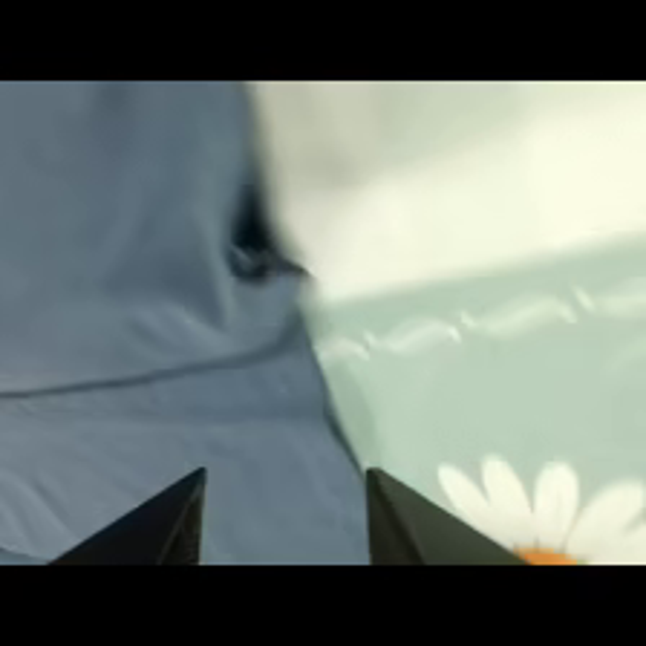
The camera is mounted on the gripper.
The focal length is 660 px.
the surface at (483, 459) depth: 258 mm
farthest of the surface at (82, 434) and the surface at (575, 341): the surface at (82, 434)
the surface at (436, 260) distance to camera: 226 mm
the surface at (560, 526) distance from the surface at (416, 301): 106 mm
the surface at (416, 301) depth from viewpoint: 237 mm
Euclidean the surface at (436, 260)–the surface at (82, 434): 243 mm
